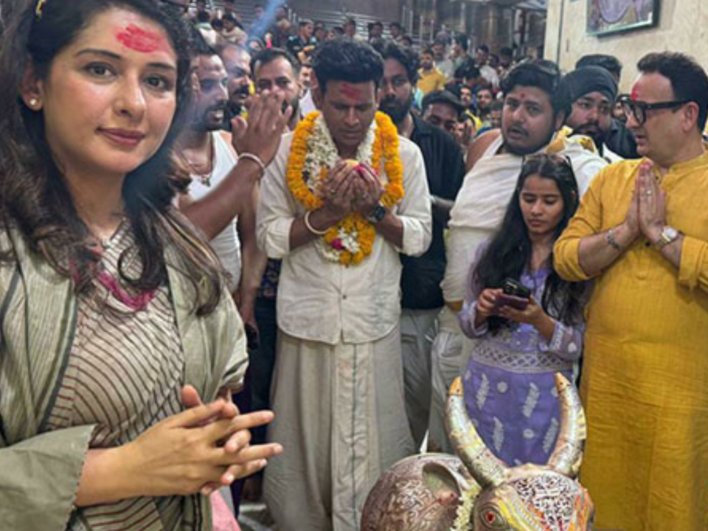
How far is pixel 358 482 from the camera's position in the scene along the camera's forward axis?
296 centimetres

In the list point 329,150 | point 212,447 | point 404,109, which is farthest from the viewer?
point 404,109

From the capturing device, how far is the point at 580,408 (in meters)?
1.85

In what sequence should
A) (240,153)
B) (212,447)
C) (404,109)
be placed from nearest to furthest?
(212,447) < (240,153) < (404,109)

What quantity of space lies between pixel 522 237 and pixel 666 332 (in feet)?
2.11

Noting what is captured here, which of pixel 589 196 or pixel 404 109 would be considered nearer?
pixel 589 196

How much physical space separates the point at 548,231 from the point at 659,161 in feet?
1.58

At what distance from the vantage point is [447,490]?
2028 millimetres

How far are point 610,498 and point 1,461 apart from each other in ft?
7.75

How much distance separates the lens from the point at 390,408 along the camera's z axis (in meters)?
3.05

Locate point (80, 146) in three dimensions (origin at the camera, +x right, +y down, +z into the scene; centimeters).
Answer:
(-48, -21, 122)

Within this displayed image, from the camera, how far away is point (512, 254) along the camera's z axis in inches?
112

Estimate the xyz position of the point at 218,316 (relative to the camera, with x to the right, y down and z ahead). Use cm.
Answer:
(-27, 10, 138)

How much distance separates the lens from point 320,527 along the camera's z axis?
3073mm

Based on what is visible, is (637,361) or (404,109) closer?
(637,361)

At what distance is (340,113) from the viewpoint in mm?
2927

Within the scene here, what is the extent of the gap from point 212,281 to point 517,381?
162 centimetres

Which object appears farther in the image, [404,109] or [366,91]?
[404,109]

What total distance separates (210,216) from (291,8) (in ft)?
61.2

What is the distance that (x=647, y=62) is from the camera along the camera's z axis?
8.89 ft

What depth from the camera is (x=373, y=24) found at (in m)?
19.0

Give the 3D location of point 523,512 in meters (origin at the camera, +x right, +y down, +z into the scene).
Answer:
(0.39, 0.57, 1.64)

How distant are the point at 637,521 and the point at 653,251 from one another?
1.02m
